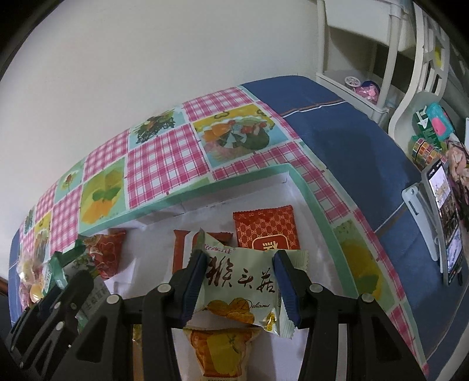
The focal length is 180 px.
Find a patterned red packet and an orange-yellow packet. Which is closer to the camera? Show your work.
Patterned red packet: pixel (265, 227), depth ≈ 16.9 cm
Orange-yellow packet: pixel (219, 352), depth ≈ 9.7 cm
Compare the depths: 9.7 < 16.9
Closer to the camera: orange-yellow packet
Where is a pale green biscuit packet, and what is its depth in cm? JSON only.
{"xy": [244, 287], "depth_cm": 10.4}
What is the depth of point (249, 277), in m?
0.11
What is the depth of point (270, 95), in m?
0.30
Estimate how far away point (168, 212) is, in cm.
19.1
